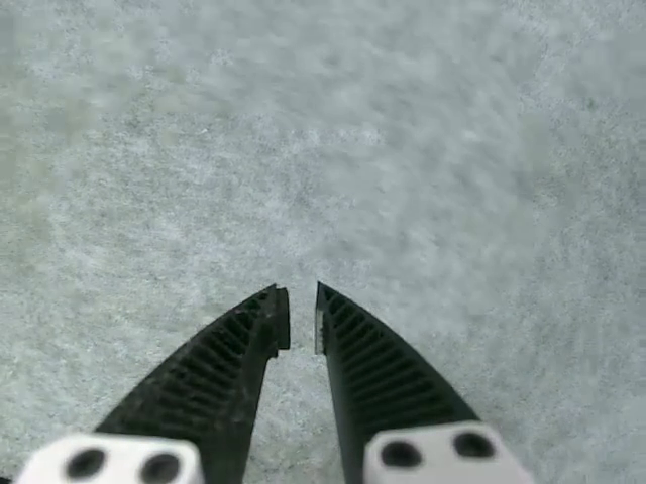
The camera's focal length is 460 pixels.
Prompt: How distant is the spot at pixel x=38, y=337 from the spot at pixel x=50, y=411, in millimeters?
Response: 49 millimeters

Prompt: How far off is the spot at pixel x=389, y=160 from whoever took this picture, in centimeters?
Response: 22.6 centimeters

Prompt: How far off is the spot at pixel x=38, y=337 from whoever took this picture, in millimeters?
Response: 253 millimeters

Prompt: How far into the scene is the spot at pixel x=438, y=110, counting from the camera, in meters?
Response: 0.219 meters

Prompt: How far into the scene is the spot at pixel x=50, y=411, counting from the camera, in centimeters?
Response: 26.8 centimeters

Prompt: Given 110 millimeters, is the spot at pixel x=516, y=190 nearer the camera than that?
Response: No

